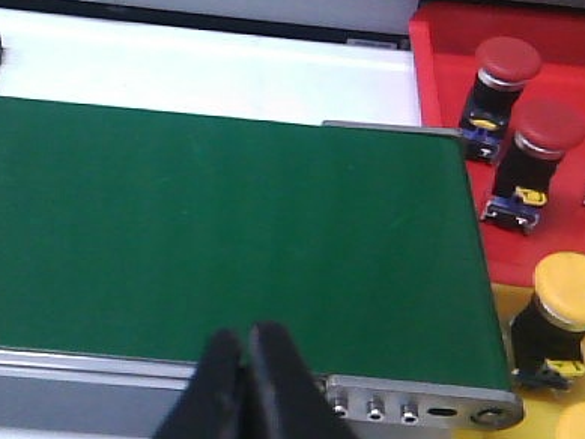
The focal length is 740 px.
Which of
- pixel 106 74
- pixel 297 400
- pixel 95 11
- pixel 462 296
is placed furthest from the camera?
pixel 95 11

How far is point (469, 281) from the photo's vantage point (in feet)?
1.131

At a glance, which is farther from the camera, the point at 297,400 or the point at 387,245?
the point at 387,245

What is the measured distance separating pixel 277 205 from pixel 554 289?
129 millimetres

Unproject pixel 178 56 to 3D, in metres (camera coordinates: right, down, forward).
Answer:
(-0.083, -0.119, 0.531)

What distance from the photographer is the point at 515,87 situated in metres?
0.442

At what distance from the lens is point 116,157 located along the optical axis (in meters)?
0.367

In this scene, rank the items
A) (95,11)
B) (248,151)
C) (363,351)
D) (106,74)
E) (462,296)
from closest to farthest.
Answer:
1. (363,351)
2. (462,296)
3. (248,151)
4. (106,74)
5. (95,11)

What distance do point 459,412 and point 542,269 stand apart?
78mm

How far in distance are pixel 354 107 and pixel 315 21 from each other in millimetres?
86

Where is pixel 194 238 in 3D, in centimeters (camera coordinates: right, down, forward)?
(-4.5, 0.9, 34.1)

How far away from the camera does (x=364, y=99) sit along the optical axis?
1.719 ft

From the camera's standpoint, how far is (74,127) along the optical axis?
0.376 m

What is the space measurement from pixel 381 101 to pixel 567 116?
146 millimetres

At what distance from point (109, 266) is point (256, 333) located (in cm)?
22.7

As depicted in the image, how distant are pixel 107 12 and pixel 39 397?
0.336 metres

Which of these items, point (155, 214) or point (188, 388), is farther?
point (155, 214)

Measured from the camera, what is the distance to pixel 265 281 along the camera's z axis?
0.331 metres

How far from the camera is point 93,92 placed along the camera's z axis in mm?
496

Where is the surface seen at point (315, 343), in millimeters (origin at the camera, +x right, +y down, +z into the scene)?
(9, 52, 314)

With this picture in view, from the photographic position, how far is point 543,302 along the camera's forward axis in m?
0.336

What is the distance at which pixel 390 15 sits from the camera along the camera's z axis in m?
0.550

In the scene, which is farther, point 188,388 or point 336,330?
point 336,330
